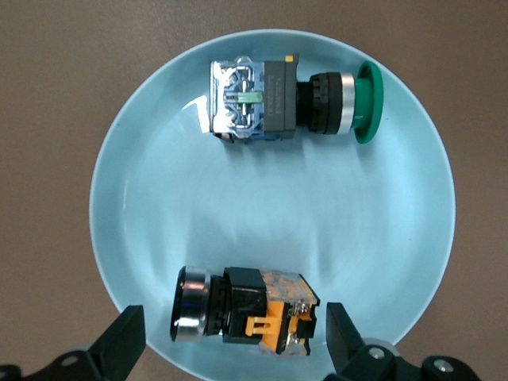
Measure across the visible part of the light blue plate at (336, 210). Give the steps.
Real span ≈ 18.4 cm
Opposite edges: (90, 205), (454, 205)
Apparent span = 454 - 90 = 364 px
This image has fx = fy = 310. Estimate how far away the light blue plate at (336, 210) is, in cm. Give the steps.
Distance = focal length · real span / apparent span = 310 · 18.4 / 364 = 15.7 cm
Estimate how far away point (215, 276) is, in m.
0.152
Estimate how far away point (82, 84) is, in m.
0.168
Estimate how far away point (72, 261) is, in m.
0.176
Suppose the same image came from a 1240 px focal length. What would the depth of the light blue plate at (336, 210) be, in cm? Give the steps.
Distance = focal length · real span / apparent span = 1240 · 18.4 / 364 = 62.7 cm
